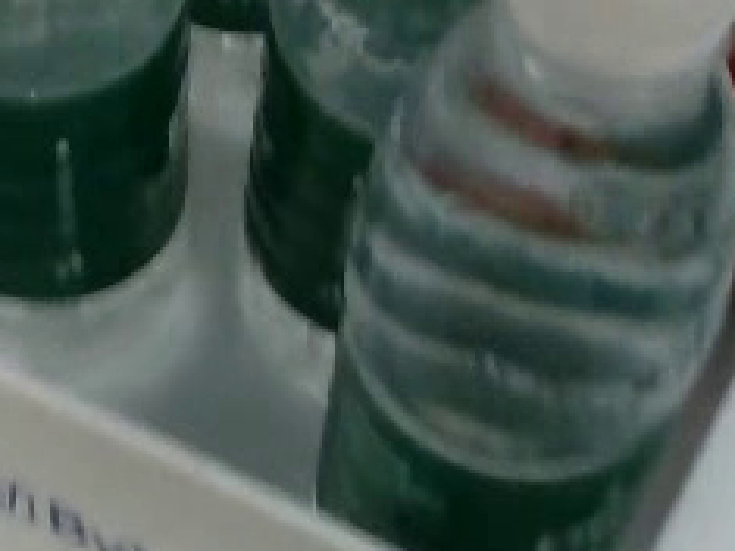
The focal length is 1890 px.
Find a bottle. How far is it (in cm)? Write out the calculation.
Location: (552, 201)
Edge pixels: (399, 113), (733, 271)
Apparent span = √((733 - 399)² + (271 - 113)²) = 369 px
True span ≈ 5.6 cm
Depth = focal length × true span / apparent span = 1890 × 5.6 / 369 = 28.7 cm
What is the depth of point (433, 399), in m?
0.30
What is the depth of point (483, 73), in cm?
26.8
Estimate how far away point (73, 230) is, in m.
0.37
